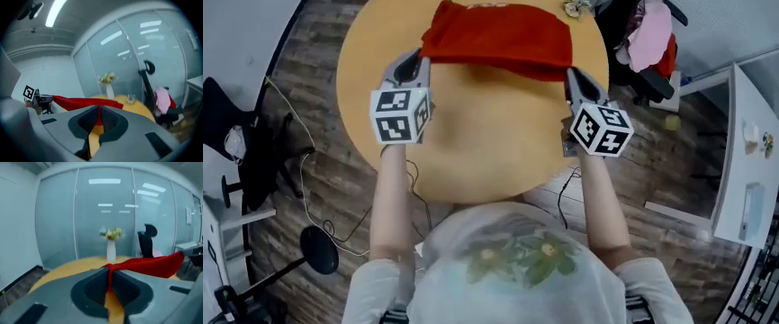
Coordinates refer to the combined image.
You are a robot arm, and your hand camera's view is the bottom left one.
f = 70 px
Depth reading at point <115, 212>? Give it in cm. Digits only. 103.9
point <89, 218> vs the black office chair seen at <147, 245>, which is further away point <89, 218>
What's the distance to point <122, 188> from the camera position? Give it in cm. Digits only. 91.5
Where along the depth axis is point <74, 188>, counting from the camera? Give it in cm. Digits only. 98.8
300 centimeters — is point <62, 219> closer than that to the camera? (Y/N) Y
